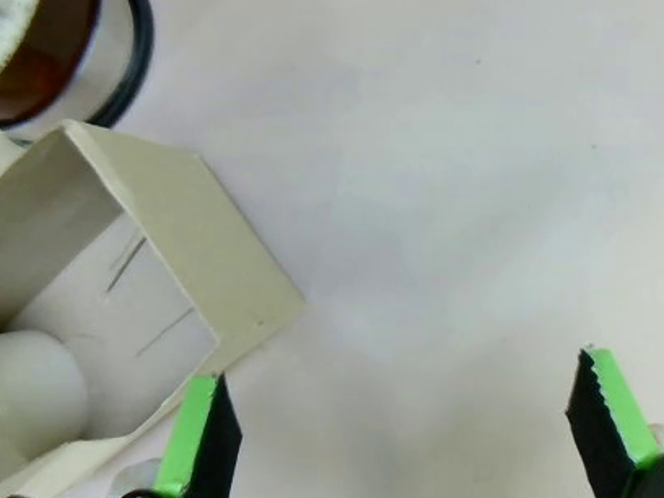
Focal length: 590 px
In this image, the depth of the spot at x=633, y=422 is roughly 102 millimetres.
In this image, the depth of the drink at pixel x=41, y=52 is roughly 207 millimetres.
In this image, the depth of the spot at x=436, y=279 is roughly 233 millimetres.
In this image, the depth of the spot at x=163, y=236 is roughly 165 millimetres.
In this image, the depth of the spot at x=655, y=253 is roughly 215 millimetres.
